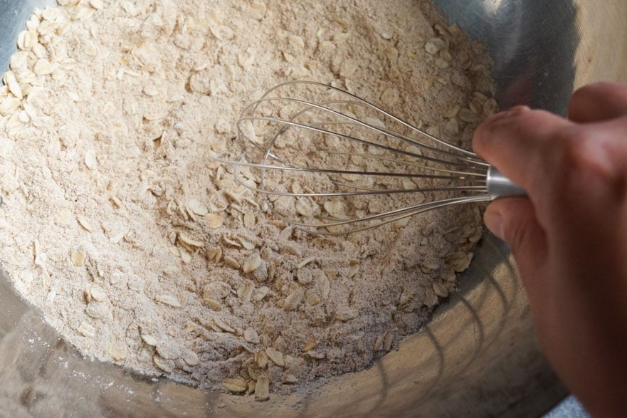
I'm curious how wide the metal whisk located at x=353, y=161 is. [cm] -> 5.9
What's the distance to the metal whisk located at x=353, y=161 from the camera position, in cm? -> 38.3
